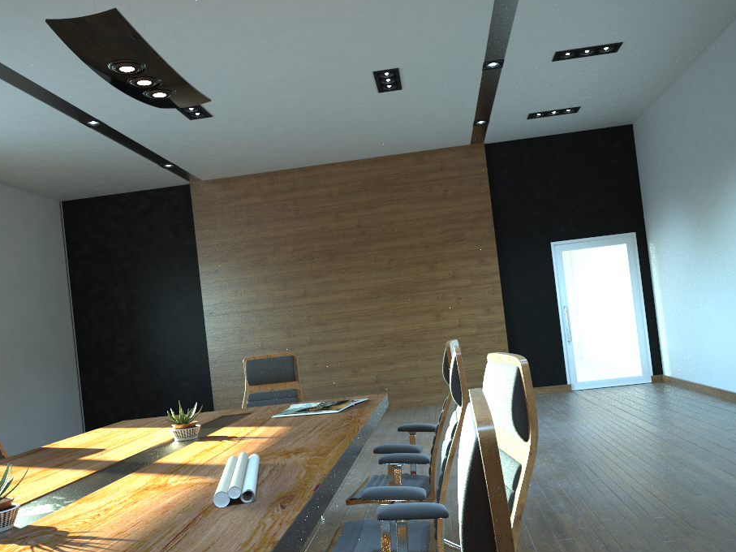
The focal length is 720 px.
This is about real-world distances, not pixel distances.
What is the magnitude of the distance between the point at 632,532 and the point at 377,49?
463 cm

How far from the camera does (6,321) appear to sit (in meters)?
9.44

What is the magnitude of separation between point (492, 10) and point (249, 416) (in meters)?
3.96

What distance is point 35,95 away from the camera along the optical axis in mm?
6762

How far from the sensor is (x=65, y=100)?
6.96 metres

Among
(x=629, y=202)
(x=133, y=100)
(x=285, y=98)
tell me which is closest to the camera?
(x=133, y=100)

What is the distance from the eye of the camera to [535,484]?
16.5ft

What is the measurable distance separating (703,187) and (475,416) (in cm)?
812

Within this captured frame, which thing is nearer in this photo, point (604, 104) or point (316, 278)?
point (604, 104)

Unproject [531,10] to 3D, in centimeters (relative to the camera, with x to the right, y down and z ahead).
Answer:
(137, -221, 613)

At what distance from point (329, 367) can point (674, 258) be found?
495 cm

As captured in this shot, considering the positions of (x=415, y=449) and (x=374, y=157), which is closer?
(x=415, y=449)

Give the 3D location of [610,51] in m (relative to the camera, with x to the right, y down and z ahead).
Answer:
(2.43, -2.25, 7.32)

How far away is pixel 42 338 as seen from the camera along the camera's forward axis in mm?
10221

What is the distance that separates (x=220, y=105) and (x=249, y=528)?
6525mm

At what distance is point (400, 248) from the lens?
1056cm

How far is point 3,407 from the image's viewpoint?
9107mm

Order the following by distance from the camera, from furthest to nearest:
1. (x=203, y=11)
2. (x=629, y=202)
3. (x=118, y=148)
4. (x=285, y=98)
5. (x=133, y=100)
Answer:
(x=629, y=202) → (x=118, y=148) → (x=285, y=98) → (x=133, y=100) → (x=203, y=11)

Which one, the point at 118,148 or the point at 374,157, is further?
the point at 374,157

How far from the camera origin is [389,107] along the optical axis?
27.4ft

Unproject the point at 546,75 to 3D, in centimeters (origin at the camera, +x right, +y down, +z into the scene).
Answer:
(192, -215, 785)

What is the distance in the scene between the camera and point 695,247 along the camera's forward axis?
8420mm

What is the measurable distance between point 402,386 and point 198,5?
6.45 metres
